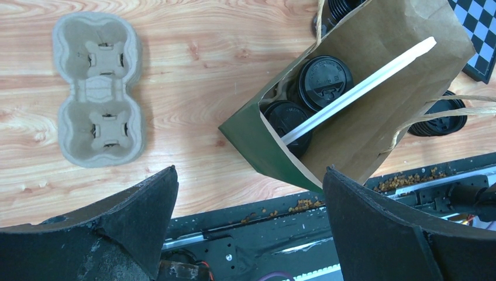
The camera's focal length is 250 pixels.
Distance the end effector must still advance to come level with the moulded cardboard cup carrier @ (97,43), in centimetres? -> about 27.6 cm
Which direction and how far sideways to align the fingertips with the moulded cardboard cup carrier @ (97,43), in centimetres? -> left 23.6 cm
